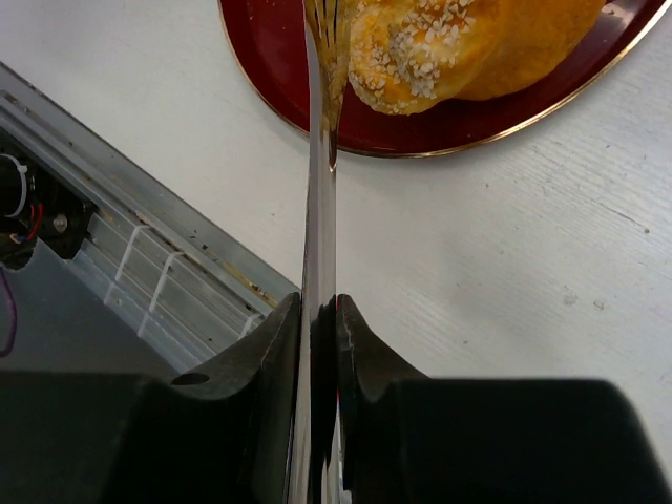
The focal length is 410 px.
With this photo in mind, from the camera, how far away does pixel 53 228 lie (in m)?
0.43

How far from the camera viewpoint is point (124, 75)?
386 mm

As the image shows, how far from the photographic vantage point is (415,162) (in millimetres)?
279

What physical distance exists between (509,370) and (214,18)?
1.162 feet

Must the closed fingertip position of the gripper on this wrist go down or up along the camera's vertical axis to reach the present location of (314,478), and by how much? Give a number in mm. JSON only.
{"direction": "down", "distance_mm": 41}

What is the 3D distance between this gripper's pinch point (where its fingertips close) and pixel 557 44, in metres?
0.15

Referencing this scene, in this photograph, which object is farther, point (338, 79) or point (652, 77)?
point (652, 77)

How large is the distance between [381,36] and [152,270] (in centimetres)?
30.6

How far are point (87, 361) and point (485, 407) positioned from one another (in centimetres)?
49.4

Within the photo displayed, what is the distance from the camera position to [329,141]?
15.7cm

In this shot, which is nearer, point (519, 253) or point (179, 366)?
point (519, 253)

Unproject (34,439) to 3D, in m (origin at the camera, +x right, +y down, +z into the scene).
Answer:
(-0.023, 0.014, 0.031)

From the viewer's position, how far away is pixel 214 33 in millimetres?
341

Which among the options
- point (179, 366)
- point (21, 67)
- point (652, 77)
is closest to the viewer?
point (652, 77)

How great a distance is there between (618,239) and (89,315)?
0.47m

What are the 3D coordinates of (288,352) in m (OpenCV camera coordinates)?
(-0.012, 0.023, 0.101)

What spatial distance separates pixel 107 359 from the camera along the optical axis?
0.42 m

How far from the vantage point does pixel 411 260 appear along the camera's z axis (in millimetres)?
285

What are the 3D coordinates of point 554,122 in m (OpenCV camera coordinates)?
(0.131, -0.082, 0.245)

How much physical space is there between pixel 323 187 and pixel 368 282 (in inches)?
6.04

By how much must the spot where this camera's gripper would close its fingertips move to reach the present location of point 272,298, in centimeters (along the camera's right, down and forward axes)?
(-4.8, 1.8, 20.1)

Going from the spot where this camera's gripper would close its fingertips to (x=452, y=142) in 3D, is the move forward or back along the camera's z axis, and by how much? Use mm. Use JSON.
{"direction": "forward", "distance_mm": 104}

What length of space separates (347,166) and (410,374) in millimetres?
239

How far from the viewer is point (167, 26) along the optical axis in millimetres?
361

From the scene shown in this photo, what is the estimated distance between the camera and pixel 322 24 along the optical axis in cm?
14.9

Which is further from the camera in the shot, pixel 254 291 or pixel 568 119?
pixel 254 291

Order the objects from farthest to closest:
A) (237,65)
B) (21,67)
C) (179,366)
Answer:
1. (21,67)
2. (179,366)
3. (237,65)
